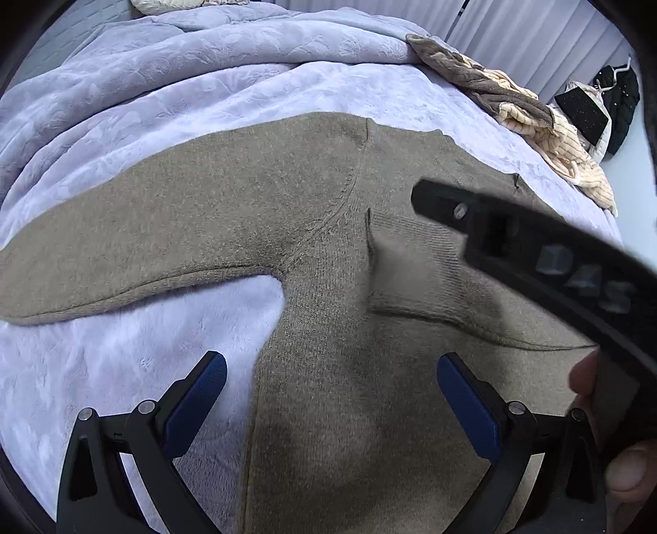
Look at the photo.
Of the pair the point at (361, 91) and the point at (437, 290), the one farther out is the point at (361, 91).
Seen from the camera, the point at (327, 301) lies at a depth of 14 cm.
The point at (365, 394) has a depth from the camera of 13 cm.
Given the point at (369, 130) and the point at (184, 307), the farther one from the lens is the point at (369, 130).
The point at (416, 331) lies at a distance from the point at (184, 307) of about 14 cm.
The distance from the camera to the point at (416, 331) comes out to 16 cm.
